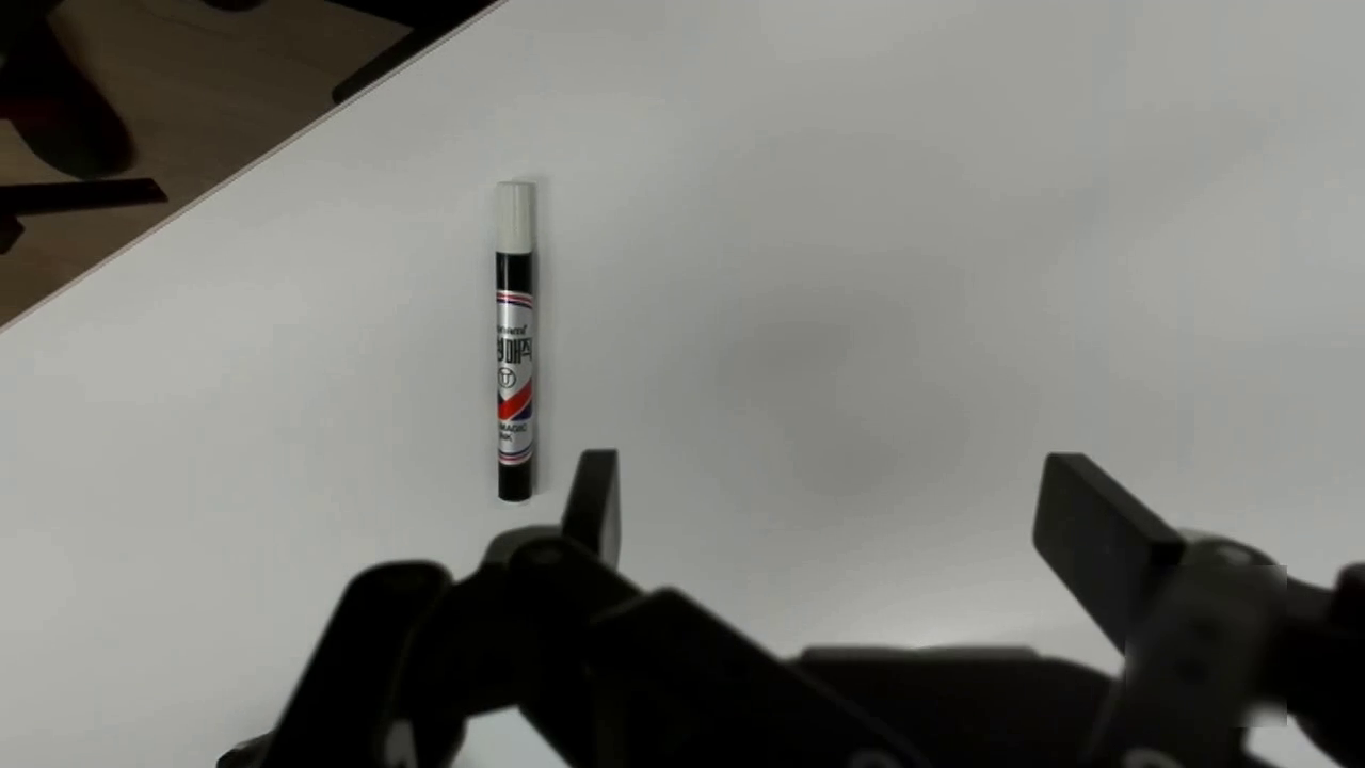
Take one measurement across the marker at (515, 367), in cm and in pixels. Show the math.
True size ≈ 14.5 cm
Edges: (514, 182), (517, 500)
Size in the image = √((517 - 514)² + (500 - 182)²) = 318 px
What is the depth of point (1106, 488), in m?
0.139
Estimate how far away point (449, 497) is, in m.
0.384
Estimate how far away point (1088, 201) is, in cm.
32.2
